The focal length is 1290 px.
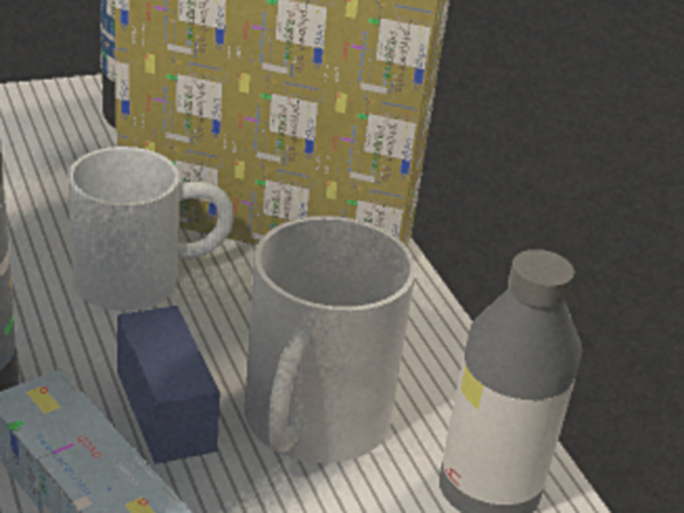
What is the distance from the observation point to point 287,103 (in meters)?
0.83

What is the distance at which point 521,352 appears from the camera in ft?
2.09

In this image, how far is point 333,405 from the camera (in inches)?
27.51

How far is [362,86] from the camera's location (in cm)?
80.8

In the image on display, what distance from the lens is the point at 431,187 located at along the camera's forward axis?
277.8 cm

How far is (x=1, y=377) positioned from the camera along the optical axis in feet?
2.31

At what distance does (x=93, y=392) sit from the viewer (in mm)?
753

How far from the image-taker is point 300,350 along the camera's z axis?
65.8 cm

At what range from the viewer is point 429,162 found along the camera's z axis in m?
2.86
